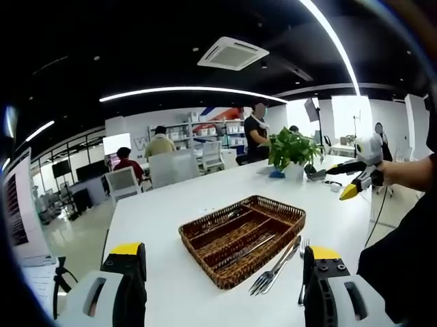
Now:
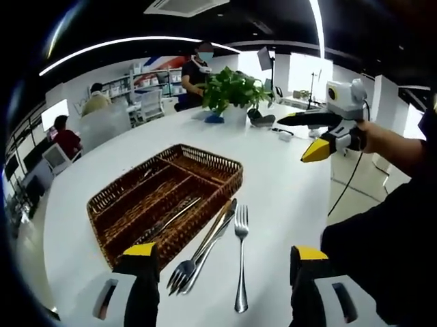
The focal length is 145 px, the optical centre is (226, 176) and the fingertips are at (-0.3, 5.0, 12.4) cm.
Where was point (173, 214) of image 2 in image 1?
[256, 244]
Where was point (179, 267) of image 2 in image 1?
[262, 275]
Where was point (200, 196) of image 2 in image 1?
[275, 233]
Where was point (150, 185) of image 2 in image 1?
[236, 223]
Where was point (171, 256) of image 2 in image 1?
[256, 268]
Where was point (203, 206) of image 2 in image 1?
[279, 239]
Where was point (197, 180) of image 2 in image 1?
[274, 222]
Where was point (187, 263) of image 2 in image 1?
[268, 272]
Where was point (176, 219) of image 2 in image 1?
[259, 246]
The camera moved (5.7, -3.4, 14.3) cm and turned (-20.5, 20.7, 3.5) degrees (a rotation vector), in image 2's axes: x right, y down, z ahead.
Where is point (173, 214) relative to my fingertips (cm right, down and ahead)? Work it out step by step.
Match in image 1: (256, 244)
Lens distortion: too large to triangulate
Depth by eye ≈ 27.7 cm
Right of the camera ≈ -11.1 cm
Down from the camera ≈ 8.0 cm
From the fingertips = (right, down, depth) - fingertips = (-11.1, 8.0, 27.7) - (-0.3, 5.0, 12.4) = (-10.8, 3.0, 15.3) cm
Is that point where the fingertips would close? no
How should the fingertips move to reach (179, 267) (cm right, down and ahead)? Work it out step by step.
Match in image 1: (262, 275)
Lens distortion: too large to triangulate
Depth by eye ≈ 18.3 cm
Right of the camera ≈ -7.3 cm
Down from the camera ≈ 14.1 cm
From the fingertips = (right, down, depth) - fingertips = (-7.3, 14.1, 18.3) - (-0.3, 5.0, 12.4) = (-7.0, 9.1, 5.9) cm
Is that point where the fingertips would close? no
